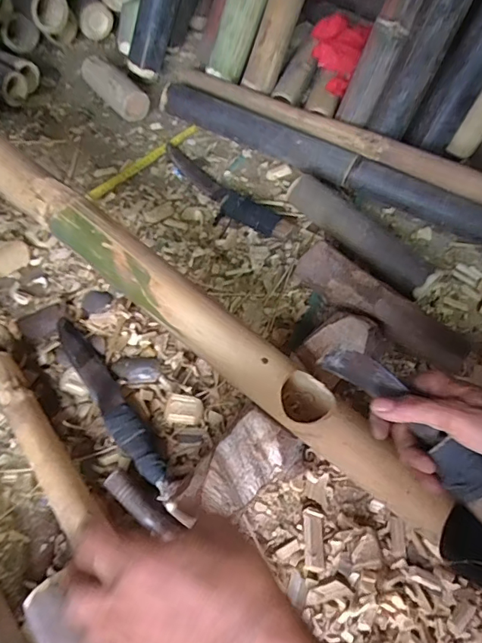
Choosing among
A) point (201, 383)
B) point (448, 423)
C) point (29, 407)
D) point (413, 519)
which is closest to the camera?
point (448, 423)

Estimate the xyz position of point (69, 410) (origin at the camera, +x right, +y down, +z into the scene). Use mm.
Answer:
(-208, 108, 549)

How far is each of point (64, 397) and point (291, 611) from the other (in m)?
0.39

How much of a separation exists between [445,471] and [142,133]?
74.9 cm

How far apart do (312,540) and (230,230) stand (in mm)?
454

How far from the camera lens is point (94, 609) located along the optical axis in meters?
0.30

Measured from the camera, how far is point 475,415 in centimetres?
35.1

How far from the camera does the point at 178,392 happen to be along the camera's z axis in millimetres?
575

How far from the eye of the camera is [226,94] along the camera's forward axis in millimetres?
821

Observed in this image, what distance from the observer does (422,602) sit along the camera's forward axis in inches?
18.16

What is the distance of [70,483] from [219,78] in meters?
0.75

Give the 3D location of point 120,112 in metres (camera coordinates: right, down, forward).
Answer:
(-0.223, -0.386, 0.834)

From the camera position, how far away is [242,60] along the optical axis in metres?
0.86

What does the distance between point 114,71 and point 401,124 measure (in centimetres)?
51.9

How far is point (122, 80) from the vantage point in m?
0.81

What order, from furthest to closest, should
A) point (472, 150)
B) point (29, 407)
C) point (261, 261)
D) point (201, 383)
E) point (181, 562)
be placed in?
1. point (472, 150)
2. point (261, 261)
3. point (201, 383)
4. point (29, 407)
5. point (181, 562)

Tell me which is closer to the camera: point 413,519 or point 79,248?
point 413,519

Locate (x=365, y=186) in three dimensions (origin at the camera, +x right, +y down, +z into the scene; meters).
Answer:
(0.206, -0.224, 0.746)

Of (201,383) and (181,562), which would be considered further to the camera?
(201,383)

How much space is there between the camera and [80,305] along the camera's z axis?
632 millimetres

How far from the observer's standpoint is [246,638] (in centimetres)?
26.2

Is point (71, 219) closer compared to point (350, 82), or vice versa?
point (71, 219)

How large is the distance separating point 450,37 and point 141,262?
22.53 inches
